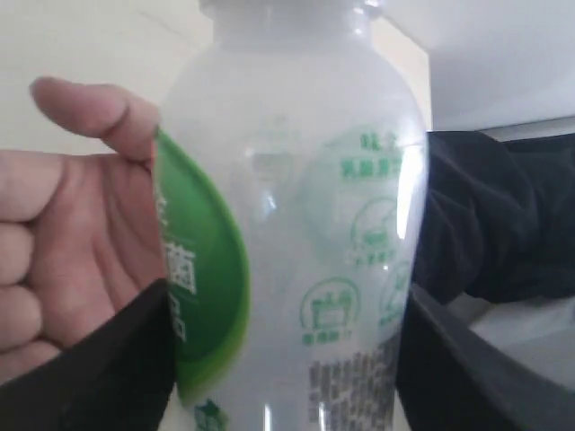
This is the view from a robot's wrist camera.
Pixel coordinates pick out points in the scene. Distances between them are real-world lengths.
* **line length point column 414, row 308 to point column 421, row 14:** 22 inches
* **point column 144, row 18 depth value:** 11 inches
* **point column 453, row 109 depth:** 36 inches
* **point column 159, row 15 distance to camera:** 11 inches
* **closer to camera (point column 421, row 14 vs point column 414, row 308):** point column 414, row 308
